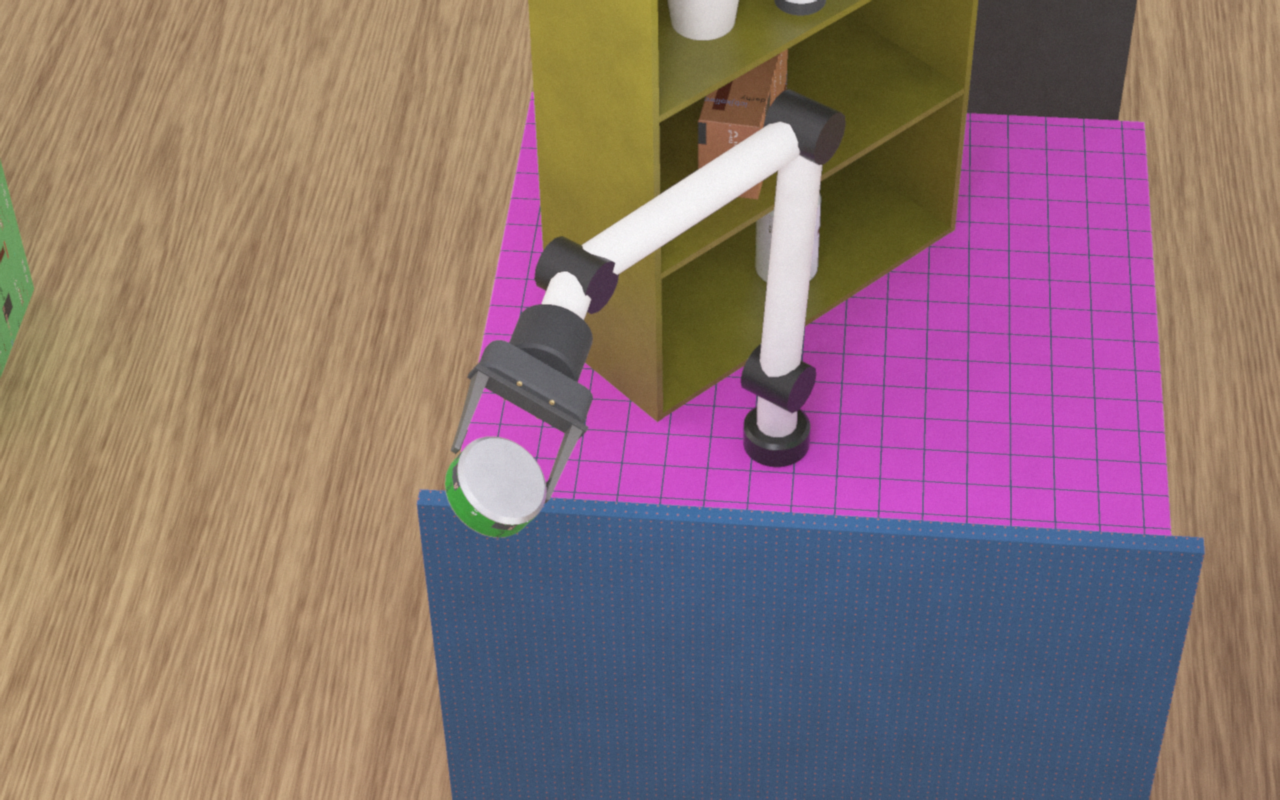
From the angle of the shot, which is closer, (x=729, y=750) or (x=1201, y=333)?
(x=729, y=750)

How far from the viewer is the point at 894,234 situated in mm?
2903

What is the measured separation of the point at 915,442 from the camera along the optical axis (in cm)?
268.8

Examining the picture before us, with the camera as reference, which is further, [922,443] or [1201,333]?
[1201,333]

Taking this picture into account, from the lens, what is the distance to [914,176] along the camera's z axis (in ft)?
9.561

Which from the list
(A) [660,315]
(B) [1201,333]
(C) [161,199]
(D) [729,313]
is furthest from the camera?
(C) [161,199]

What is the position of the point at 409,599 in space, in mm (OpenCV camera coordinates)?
(-336, 291, 3670)

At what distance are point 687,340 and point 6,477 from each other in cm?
148.3

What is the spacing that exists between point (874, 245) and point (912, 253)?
0.045m

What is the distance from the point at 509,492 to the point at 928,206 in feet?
3.037

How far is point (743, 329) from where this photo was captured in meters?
2.800

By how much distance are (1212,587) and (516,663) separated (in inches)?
54.83

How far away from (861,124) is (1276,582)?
129.8 cm

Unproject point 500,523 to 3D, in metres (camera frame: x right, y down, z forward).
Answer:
(-0.119, 0.106, 2.157)

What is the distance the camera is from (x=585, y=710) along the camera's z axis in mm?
2703

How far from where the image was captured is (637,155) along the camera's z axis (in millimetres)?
2466

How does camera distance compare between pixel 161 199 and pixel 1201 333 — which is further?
pixel 161 199

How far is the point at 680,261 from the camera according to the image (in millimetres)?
2575

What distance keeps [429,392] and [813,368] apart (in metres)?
1.450

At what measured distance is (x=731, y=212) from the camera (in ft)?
8.614

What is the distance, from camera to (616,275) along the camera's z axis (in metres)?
2.354

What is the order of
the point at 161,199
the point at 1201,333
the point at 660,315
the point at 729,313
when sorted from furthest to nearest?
the point at 161,199
the point at 1201,333
the point at 729,313
the point at 660,315

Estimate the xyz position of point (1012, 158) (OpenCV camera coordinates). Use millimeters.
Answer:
(444, -288, 3005)
